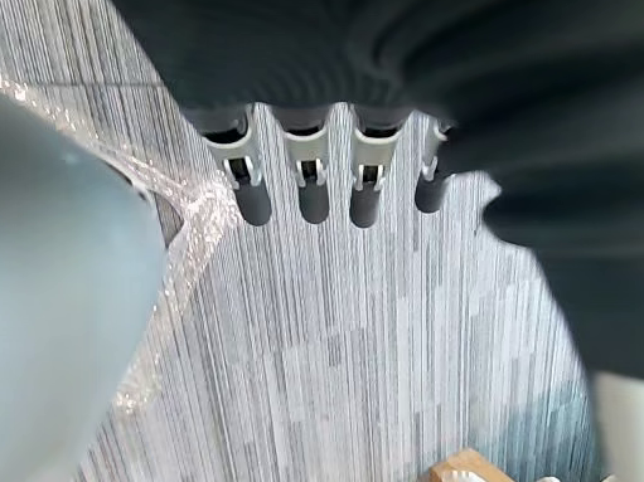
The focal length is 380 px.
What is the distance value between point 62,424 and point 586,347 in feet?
0.645

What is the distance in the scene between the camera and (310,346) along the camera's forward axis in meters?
0.748

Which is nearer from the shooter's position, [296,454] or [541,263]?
[541,263]

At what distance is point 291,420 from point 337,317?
235 mm

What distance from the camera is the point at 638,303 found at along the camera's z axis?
0.069 meters

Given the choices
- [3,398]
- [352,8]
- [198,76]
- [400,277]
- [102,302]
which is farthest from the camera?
[400,277]

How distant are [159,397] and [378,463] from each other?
0.573 meters

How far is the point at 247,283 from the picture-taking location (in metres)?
0.660

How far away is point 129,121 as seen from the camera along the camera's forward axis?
0.517 m

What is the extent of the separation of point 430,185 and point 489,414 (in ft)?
3.703

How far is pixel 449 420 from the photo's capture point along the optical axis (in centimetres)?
99.1

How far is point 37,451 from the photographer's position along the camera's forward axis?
0.484 ft

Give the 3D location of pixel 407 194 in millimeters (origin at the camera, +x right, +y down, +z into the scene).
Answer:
(176, -94, 792)

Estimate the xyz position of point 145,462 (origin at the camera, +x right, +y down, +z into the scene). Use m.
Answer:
(-0.307, 0.386, 0.632)

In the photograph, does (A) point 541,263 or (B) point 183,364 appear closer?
(A) point 541,263

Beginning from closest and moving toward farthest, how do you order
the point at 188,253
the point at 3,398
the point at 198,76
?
the point at 198,76 → the point at 3,398 → the point at 188,253

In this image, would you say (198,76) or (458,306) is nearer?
(198,76)

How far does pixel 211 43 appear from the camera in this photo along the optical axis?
7.3cm

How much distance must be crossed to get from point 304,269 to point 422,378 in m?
0.448

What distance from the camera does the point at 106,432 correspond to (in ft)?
1.944

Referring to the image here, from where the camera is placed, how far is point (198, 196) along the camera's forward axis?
1.894 ft

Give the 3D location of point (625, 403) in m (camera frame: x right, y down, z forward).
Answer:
(0.064, 0.034, 0.079)
